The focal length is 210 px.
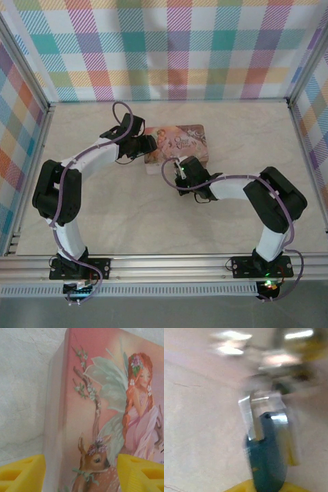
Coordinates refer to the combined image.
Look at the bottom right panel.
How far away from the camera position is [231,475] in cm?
10.3

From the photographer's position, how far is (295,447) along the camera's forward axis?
9.8 cm

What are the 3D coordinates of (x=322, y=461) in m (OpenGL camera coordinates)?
(0.036, -0.024, -0.095)

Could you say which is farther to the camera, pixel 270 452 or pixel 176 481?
pixel 176 481

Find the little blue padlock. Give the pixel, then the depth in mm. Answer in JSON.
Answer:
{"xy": [267, 456], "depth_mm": 76}

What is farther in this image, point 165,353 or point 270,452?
point 165,353

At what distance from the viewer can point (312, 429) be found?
0.10 metres

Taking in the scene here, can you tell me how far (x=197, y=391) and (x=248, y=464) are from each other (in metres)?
0.05

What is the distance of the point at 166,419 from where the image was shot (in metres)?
0.12

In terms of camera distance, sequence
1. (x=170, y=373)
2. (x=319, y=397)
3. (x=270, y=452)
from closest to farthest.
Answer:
(x=270, y=452) < (x=319, y=397) < (x=170, y=373)

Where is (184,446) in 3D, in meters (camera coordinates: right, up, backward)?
(-0.032, -0.019, -0.112)

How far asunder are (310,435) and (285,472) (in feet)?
0.08

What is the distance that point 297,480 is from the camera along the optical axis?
9.6 cm

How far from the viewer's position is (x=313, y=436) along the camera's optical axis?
9.8 centimetres

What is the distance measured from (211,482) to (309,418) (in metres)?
0.06

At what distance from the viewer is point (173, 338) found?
0.423 ft

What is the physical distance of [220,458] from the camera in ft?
0.35

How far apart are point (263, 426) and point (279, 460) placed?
0.049 feet
